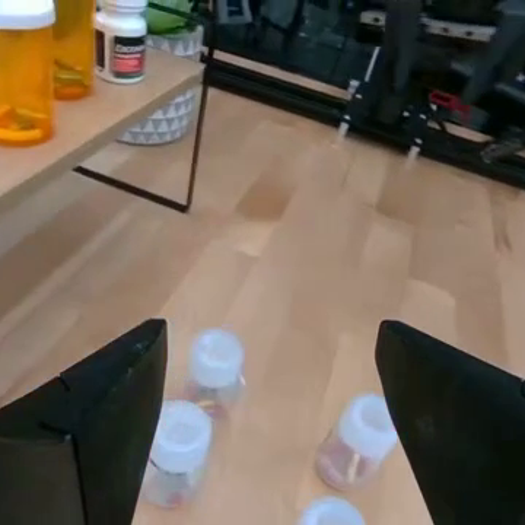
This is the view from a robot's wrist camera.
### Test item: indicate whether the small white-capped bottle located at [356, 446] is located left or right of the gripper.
Right, I think.

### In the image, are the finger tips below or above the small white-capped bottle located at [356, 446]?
In the image, the finger tips are above the small white-capped bottle located at [356, 446].

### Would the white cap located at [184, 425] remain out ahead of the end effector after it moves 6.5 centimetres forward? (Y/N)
Y

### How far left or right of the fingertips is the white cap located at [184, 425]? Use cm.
From here, 3.1 centimetres to the left.

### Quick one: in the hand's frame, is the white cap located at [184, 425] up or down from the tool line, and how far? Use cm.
The gripper's vertical error to the white cap located at [184, 425], expressed in its own frame, is 10.1 centimetres down.

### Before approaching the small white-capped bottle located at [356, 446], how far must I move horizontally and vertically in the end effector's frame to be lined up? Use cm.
You'd move 6.2 centimetres to the right and 12.8 centimetres down.

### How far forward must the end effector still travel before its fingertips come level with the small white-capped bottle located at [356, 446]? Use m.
Something like 0.116 metres.

